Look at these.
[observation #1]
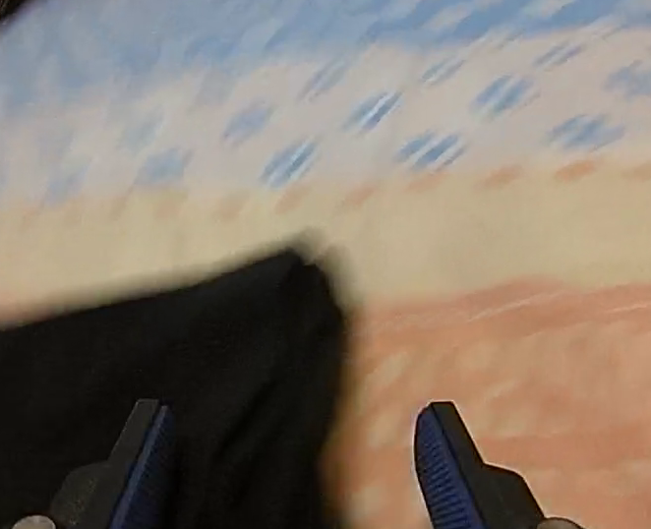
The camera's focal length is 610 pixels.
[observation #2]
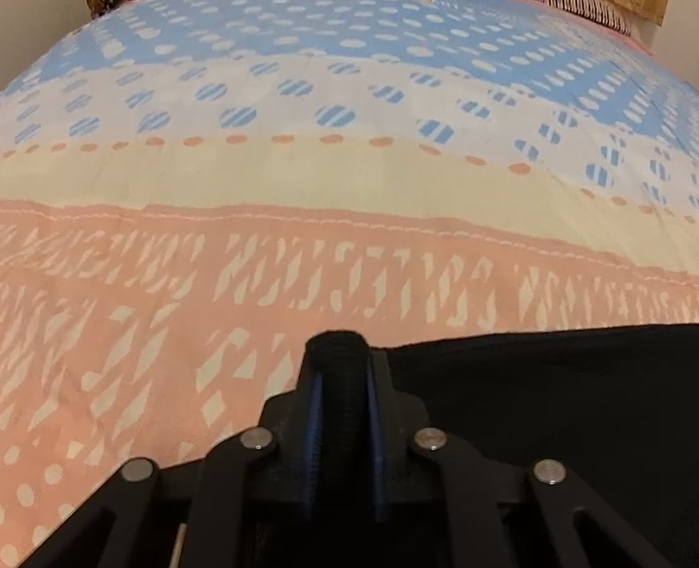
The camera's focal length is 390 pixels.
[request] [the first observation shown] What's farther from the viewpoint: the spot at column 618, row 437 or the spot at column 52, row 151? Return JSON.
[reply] {"estimate": "spot at column 52, row 151"}
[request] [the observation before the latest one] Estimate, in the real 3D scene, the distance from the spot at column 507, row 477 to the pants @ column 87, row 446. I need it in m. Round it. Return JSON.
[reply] {"estimate_m": 0.11}
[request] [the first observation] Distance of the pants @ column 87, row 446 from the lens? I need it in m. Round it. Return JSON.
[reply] {"estimate_m": 0.15}
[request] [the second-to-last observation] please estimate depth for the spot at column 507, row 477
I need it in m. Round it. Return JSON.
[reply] {"estimate_m": 0.09}
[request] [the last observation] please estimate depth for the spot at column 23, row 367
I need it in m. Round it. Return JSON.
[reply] {"estimate_m": 0.13}
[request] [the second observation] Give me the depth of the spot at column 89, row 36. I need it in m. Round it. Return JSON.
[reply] {"estimate_m": 0.42}
